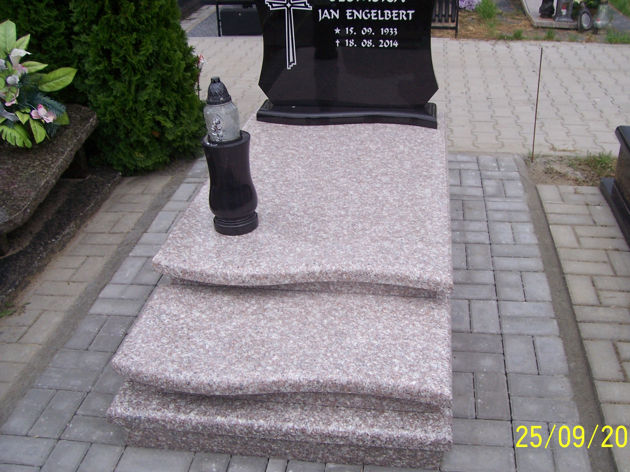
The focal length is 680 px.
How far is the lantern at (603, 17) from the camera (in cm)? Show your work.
Edge pixels: (603, 3), (601, 29)
Real span: about 23.2 cm
Apparent span = sqrt((603 - 601)^2 + (29 - 3)^2) = 26 px
Distance from the camera = focal length * real span / apparent span = 680 * 23.2 / 26 = 606.8 cm
